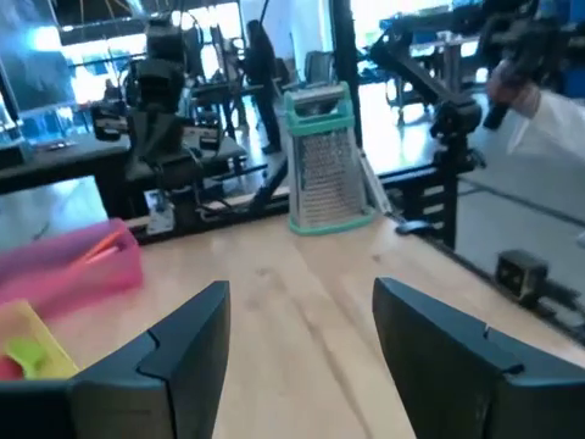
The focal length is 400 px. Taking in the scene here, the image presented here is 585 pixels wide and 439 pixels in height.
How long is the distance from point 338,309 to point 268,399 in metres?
0.156

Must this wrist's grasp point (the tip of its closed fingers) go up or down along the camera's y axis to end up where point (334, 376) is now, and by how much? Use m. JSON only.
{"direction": "down", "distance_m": 0.136}

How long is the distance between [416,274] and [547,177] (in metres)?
3.292

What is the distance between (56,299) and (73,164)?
0.573 metres

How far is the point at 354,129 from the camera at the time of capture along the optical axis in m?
0.696

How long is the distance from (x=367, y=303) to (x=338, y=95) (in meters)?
0.362

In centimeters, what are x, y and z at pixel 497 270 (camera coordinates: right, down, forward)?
(24.1, 6.0, 48.3)

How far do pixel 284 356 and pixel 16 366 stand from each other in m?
0.329

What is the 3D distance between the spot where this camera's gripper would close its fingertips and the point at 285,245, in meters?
0.572

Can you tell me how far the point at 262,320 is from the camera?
49.6 cm

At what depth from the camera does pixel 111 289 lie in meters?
0.592

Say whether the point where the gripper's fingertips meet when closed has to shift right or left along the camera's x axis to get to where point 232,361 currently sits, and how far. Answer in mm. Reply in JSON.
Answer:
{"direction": "left", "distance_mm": 69}

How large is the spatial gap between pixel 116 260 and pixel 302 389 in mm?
357

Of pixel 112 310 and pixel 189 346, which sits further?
pixel 112 310

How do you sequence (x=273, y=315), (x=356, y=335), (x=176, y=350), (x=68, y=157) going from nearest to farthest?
1. (x=176, y=350)
2. (x=356, y=335)
3. (x=273, y=315)
4. (x=68, y=157)

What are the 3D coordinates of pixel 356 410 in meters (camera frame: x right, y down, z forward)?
(0.056, 0.170, 0.354)

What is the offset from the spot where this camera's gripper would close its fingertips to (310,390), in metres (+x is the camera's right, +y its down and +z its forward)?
(0.015, 0.145, 0.270)

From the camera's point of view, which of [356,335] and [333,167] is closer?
[356,335]

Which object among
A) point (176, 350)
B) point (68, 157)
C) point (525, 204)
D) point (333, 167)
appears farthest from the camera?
point (525, 204)

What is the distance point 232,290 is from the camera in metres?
0.567

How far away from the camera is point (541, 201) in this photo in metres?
2.841

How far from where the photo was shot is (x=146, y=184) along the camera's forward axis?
3.537 feet

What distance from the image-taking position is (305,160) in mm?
685

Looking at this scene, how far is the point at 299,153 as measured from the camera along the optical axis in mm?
680

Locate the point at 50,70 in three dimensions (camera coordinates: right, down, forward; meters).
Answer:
(-0.777, -0.480, 1.204)

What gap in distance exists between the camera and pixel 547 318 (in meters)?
0.434

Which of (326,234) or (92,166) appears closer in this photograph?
(326,234)
